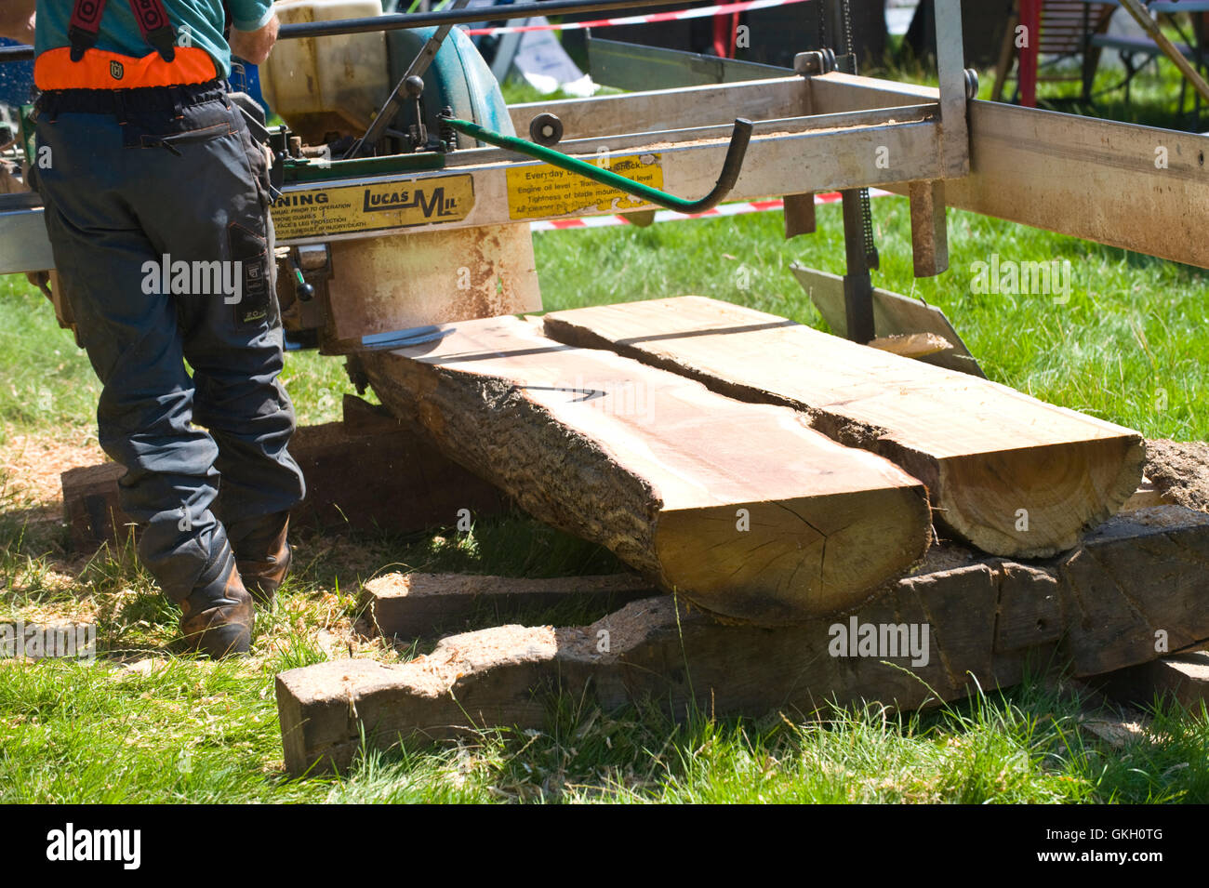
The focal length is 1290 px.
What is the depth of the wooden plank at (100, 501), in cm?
403.5
